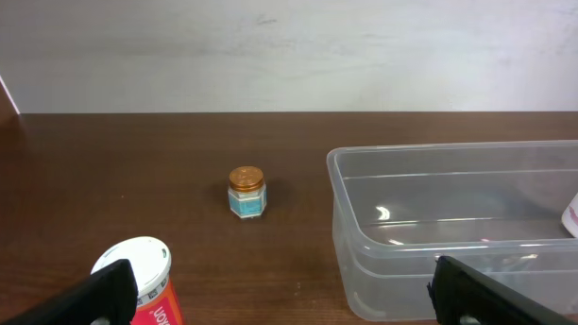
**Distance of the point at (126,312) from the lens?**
approx. 8.8 centimetres

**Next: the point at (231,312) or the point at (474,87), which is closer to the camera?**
the point at (231,312)

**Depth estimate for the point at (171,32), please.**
approx. 54.2 centimetres

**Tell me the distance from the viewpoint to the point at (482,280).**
approx. 7.5 centimetres

